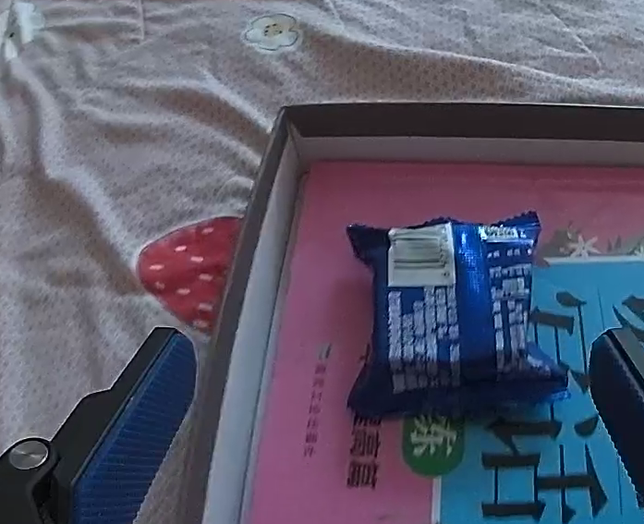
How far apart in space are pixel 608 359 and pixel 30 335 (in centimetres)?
21.7

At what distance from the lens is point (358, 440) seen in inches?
7.19

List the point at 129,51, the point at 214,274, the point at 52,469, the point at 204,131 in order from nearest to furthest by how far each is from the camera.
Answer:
the point at 52,469, the point at 214,274, the point at 204,131, the point at 129,51

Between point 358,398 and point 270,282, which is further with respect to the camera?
point 270,282

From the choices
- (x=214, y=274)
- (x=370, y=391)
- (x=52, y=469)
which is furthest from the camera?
(x=214, y=274)

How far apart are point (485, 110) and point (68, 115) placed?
0.733 ft

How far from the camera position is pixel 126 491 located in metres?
0.091

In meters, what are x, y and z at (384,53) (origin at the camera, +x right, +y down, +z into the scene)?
(0.030, -0.104, 0.272)

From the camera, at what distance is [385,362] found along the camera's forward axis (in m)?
0.175

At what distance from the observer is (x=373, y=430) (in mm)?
184

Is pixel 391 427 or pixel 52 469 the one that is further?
pixel 391 427

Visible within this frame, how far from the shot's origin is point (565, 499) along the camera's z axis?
0.522 feet

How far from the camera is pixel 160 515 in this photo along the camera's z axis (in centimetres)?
17.8

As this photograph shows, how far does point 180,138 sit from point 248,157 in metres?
0.039

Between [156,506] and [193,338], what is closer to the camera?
[156,506]

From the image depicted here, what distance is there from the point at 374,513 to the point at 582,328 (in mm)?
97

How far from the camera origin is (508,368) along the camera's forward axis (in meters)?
0.168

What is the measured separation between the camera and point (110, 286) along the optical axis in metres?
0.230

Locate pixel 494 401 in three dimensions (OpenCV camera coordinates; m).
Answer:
(0.054, 0.046, 0.175)

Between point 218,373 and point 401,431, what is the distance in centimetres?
6.2

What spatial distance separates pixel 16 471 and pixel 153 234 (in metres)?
0.173

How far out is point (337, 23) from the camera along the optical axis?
0.295 metres

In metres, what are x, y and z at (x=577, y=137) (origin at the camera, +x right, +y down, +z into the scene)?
(0.107, -0.051, 0.218)
